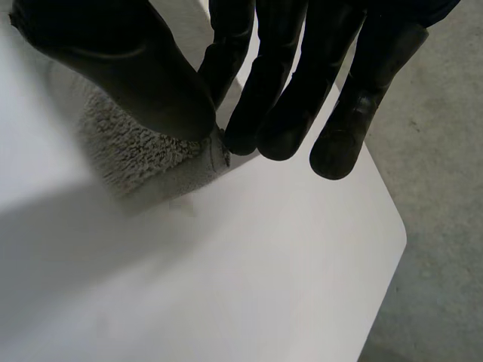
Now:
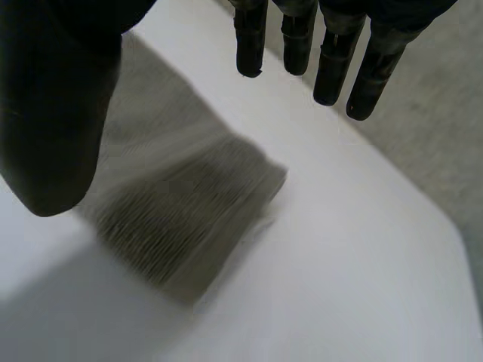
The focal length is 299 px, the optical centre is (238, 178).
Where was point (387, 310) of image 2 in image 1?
[310, 259]
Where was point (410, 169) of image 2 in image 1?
[389, 175]
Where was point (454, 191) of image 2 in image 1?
[417, 205]
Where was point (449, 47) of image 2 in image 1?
[458, 82]
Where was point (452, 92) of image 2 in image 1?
[446, 121]
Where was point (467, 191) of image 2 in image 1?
[427, 208]
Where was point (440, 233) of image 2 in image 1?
[388, 232]
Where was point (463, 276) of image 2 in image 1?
[389, 268]
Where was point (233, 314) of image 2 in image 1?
[200, 214]
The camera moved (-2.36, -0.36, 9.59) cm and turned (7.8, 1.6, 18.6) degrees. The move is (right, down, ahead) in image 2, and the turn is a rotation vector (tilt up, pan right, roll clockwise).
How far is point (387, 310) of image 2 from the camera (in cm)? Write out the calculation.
In image 1: (310, 259)
Lens distortion: small
Without the rotation = (310, 259) rotated by (-7.8, -1.6, -18.6) degrees = (334, 276)
Disparity in x = 334 - 387 = -53 px
Pixels from centre = 334 - 238 = 96 px
Depth = (focal length * move right - pixels from centre * move ahead) / disparity = (299 * (-2.36) - 96 * 9.59) / (-53) = (-705.64 - 920.64) / (-53) = -1626.28 / (-53) = 30.7 cm
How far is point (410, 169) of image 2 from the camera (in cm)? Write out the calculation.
In image 1: (389, 175)
Lens distortion: small
Without the rotation = (389, 175) rotated by (-7.8, -1.6, -18.6) degrees = (376, 169)
Disparity in x = 376 - 410 = -34 px
Pixels from centre = 376 - 238 = 138 px
Depth = (focal length * move right - pixels from centre * move ahead) / disparity = (299 * (-2.36) - 138 * 9.59) / (-34) = (-705.64 - 1323.42) / (-34) = -2029.06 / (-34) = 59.7 cm
